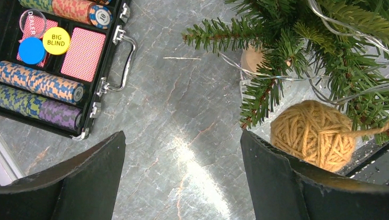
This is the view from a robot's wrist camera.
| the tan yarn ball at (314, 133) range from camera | 15 cm. |
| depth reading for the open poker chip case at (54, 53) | 41 cm. |
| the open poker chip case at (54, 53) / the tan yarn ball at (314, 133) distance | 44 cm. |
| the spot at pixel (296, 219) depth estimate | 8 cm. |
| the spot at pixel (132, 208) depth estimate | 42 cm. |
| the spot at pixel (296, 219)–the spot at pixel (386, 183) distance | 45 cm. |
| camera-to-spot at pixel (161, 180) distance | 42 cm. |
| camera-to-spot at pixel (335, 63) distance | 16 cm. |
